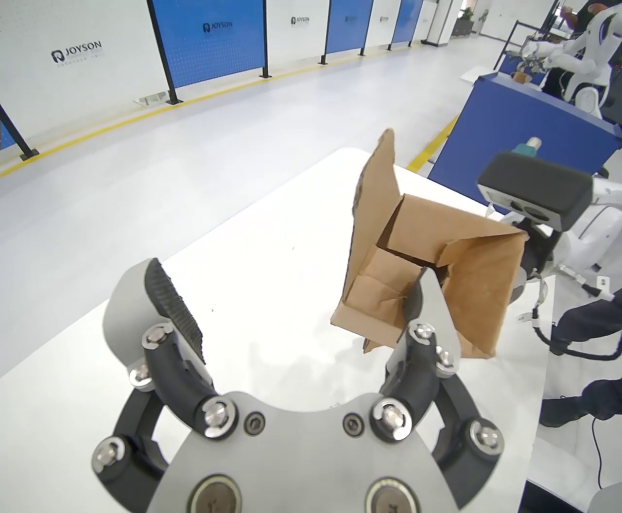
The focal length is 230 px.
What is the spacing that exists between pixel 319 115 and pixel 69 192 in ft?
7.324

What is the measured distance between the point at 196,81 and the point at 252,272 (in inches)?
117.44

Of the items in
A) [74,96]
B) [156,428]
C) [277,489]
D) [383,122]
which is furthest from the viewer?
[383,122]

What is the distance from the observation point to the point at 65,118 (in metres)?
1.737

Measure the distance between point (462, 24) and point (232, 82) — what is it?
608.6cm

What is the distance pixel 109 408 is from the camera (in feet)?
0.867

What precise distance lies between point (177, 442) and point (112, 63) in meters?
2.812

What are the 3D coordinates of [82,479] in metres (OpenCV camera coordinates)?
(-0.239, 0.238, 0.220)

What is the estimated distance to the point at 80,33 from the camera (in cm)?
150.3

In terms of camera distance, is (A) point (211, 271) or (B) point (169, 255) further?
(B) point (169, 255)

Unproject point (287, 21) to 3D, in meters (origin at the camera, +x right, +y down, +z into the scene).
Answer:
(-0.179, -3.030, 2.755)

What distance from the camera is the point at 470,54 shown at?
15.477 ft

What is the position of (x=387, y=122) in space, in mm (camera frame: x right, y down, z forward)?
(907, -1466, 2404)

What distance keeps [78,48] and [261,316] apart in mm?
2667

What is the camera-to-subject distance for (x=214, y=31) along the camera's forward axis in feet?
7.355

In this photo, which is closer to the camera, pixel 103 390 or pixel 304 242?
pixel 103 390

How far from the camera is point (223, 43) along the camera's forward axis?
2380mm

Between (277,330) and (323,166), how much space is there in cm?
46.0

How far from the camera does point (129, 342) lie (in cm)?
8.0

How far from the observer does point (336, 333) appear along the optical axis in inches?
13.73

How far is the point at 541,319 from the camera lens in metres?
0.385

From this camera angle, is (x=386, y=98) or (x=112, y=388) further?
(x=386, y=98)

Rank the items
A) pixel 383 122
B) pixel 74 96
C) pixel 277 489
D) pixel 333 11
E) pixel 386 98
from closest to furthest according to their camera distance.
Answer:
pixel 277 489 → pixel 74 96 → pixel 383 122 → pixel 386 98 → pixel 333 11
